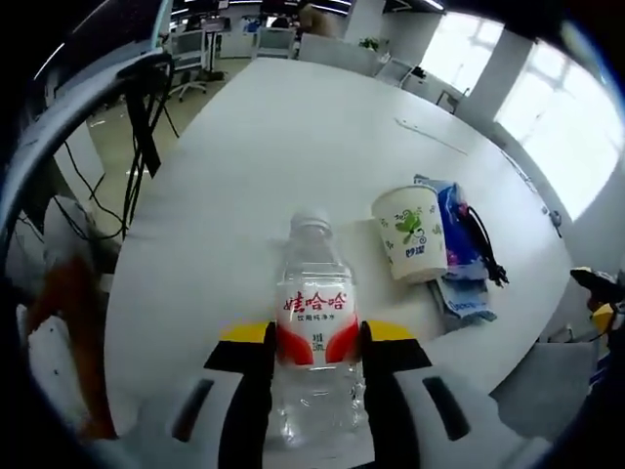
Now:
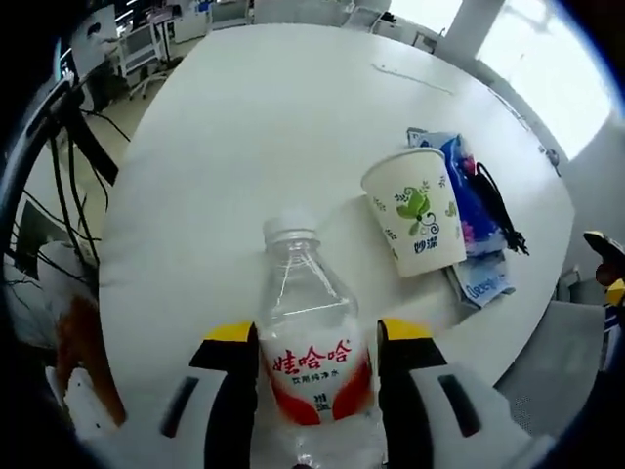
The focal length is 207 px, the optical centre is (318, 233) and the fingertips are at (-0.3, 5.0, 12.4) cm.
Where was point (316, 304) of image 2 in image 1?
[324, 265]
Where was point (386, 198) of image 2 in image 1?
[389, 218]
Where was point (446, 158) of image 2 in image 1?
[440, 198]
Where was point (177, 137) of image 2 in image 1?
[224, 141]
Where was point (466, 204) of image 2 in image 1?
[453, 237]
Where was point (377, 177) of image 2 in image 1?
[384, 203]
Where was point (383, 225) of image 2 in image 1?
[384, 238]
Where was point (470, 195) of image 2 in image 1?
[459, 232]
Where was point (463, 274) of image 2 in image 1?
[446, 291]
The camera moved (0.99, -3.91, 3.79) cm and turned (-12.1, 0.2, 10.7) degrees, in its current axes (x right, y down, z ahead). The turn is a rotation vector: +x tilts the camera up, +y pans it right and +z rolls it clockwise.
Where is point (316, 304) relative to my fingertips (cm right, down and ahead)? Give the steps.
Match in image 1: (324, 265)
Lens distortion: small
Without the rotation = (324, 265) rotated by (12.1, -0.2, -10.7) degrees = (325, 220)
Parallax in y = 220 − 304 = -84 px
Pixels from centre = 220 − 233 = -13 px
Depth = (focal length × move down − pixels from centre × move ahead) / parallax = (207 × (-3.91) − (-13) × 3.79) / (-84) = (-809.37 − (-49.27)) / (-84) = -760.1 / (-84) = 9.0 cm
Right of the camera ≈ -0.1 cm
Down from the camera ≈ 3.3 cm
Offset = (right, down, depth) − fingertips = (-0.1, 3.3, 9.0) − (-0.3, 5.0, 12.4) = (0.2, -1.7, -3.4) cm
If I closed now, would that point be between the fingertips? maybe
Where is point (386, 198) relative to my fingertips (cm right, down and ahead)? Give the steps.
Match in image 1: (389, 218)
Lens distortion: small
Without the rotation = (389, 218) rotated by (12.1, -0.2, -10.7) degrees = (383, 159)
Parallax in y = 159 − 198 = -39 px
Pixels from centre = 159 − 233 = -74 px
Depth = (focal length × move down − pixels from centre × move ahead) / parallax = (207 × (-3.91) − (-74) × 3.79) / (-39) = (-809.37 − (-280.46)) / (-39) = -528.91 / (-39) = 13.6 cm
Right of the camera ≈ 4.7 cm
Down from the camera ≈ -2.4 cm
Offset = (right, down, depth) − fingertips = (4.7, -2.4, 13.6) − (-0.3, 5.0, 12.4) = (5.0, -7.4, 1.2) cm
If I closed now, would that point be between the fingertips? no
